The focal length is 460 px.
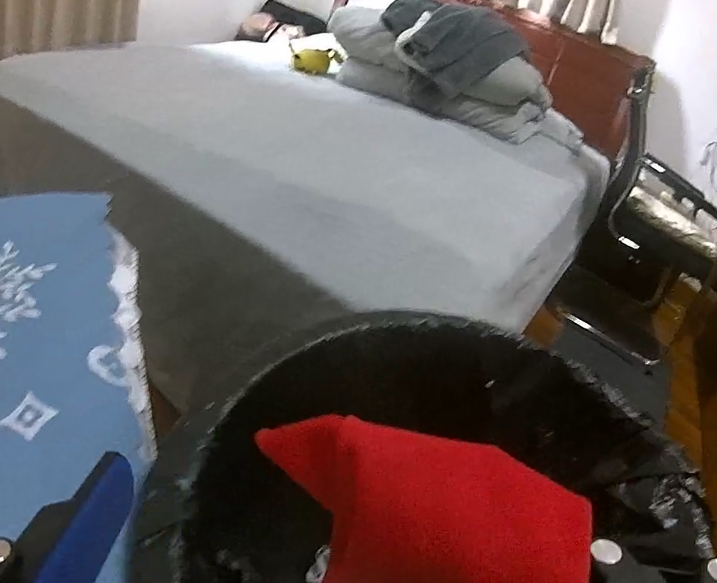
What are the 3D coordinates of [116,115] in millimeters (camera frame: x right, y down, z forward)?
(-447, -350, 748)

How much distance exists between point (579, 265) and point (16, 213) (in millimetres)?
1999

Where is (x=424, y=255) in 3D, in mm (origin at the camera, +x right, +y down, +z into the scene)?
(77, -43, 534)

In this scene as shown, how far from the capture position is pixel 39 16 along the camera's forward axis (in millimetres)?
1399

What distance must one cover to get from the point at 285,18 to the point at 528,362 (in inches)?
114.61

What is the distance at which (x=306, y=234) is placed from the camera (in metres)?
0.54

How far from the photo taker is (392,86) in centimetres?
144.7

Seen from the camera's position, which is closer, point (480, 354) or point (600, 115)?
point (480, 354)

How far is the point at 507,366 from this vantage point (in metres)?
0.32

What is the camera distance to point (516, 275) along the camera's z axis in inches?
26.00

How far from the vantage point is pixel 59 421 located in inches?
7.54

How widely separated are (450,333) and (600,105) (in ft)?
7.06

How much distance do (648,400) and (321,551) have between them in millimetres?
1424

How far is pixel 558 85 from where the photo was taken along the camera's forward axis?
197.3 centimetres

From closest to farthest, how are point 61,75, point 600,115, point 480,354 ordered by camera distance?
point 480,354
point 61,75
point 600,115

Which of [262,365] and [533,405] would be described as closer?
[262,365]

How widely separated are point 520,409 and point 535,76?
136.4cm

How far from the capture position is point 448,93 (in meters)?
1.30

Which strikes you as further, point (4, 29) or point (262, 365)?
point (4, 29)

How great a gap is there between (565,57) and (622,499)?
7.507 feet

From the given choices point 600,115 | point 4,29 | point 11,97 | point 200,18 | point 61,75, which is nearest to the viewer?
point 11,97

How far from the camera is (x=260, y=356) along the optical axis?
24.5 centimetres

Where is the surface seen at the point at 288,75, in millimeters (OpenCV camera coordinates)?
(-220, -753, 1461)
